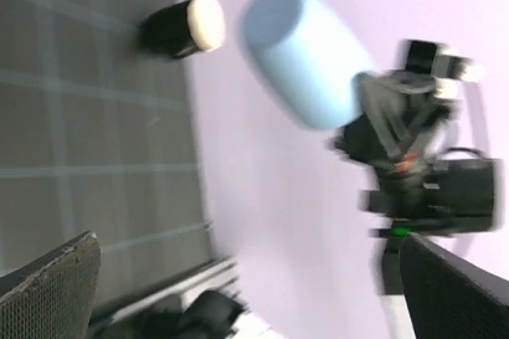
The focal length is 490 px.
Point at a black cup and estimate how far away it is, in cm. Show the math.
Position in the image: (185, 29)
Endpoints: (173, 5), (189, 54)
Apparent size = √((189 − 173)² + (54 − 5)²) = 52 px
Physical size ≈ 7.9 cm
Depth = focal length × physical size / apparent size = 490 × 7.9 / 52 = 74.4 cm
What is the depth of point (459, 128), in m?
0.819
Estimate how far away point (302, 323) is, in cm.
95.4
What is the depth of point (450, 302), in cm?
11.0
